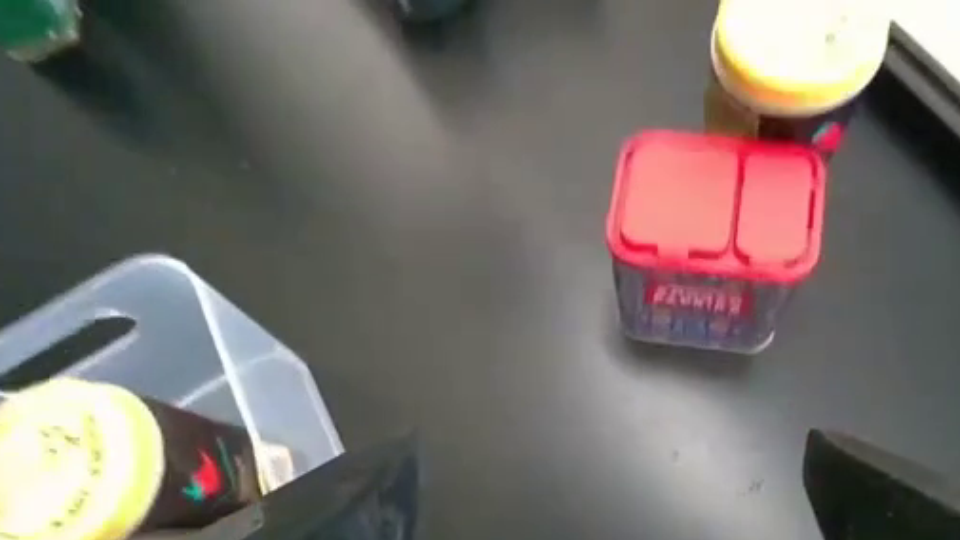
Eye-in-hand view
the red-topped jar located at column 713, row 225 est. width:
2.6 inches
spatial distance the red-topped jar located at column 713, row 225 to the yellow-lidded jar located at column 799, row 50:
2.1 inches
